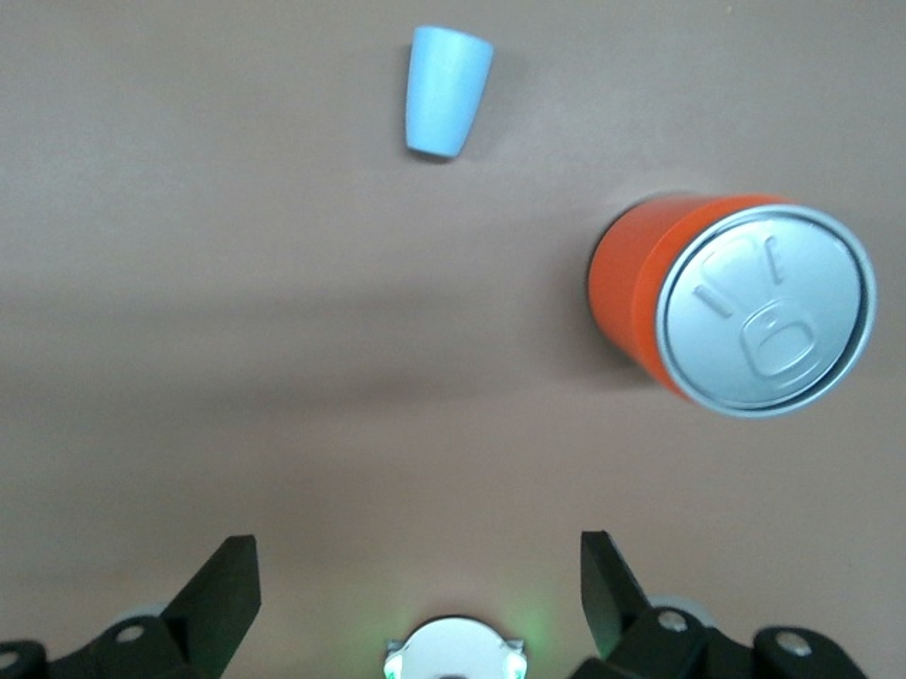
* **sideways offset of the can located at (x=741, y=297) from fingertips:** right: 23 centimeters
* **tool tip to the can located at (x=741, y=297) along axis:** 26 centimeters
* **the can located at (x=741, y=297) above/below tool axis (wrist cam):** up: 6 centimeters
